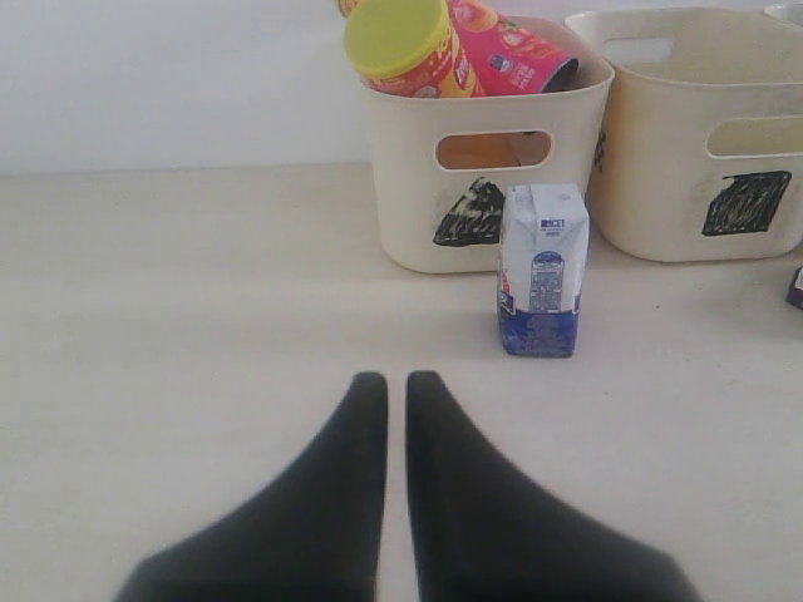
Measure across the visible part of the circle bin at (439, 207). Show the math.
Actual size: about 17.8 cm
Edges: (378, 205), (606, 94)
Size in pixels = sqrt((606 - 378)^2 + (205 - 94)^2) = 254 px
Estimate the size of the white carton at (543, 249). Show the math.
Actual size: about 10.8 cm
Edges: (535, 355), (549, 185)
Size in pixels = sqrt((549 - 535)^2 + (355 - 185)^2) = 171 px
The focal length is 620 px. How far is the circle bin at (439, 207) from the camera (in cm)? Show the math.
Depth = focal length * actual size / size in pixels = 620 * 17.8 / 254 = 43.4 cm
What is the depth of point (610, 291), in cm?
46.2
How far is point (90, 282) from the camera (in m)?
0.50
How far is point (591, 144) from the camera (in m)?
0.43
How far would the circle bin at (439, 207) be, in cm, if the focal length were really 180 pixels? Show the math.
Depth = focal length * actual size / size in pixels = 180 * 17.8 / 254 = 12.6 cm
